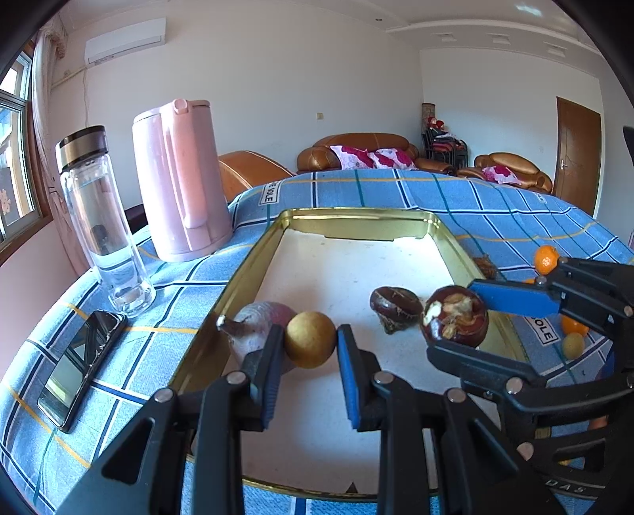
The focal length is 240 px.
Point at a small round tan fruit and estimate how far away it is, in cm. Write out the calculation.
Position in the image: (310, 339)
Edge pixels: (310, 311), (310, 368)
Size in pixels = 368 − 311 = 57 px
Actual size ≈ 2.8 cm
Depth = focal length × actual size / size in pixels = 240 × 2.8 / 57 = 11.8 cm
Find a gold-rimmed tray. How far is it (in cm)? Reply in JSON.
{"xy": [253, 253], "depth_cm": 21.8}
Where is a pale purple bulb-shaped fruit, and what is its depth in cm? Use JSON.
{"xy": [259, 321], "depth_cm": 13.6}
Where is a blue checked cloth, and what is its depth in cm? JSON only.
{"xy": [495, 201], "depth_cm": 35.5}
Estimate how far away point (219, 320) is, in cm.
12.1
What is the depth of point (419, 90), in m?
3.131
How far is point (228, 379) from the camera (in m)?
0.075
